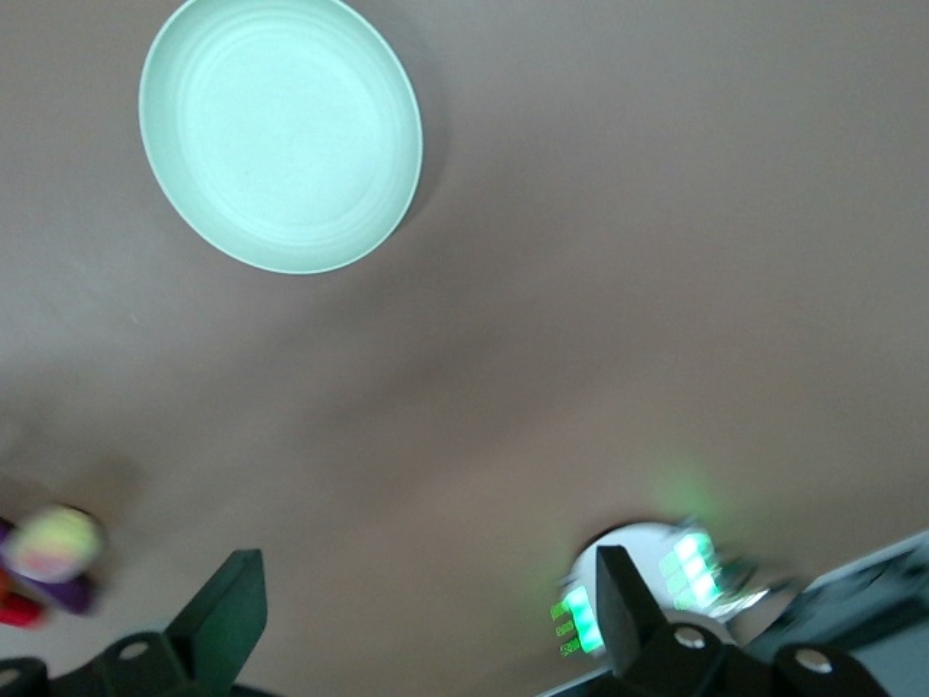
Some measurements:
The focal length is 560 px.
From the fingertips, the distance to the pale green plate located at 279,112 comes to 41.8 cm.
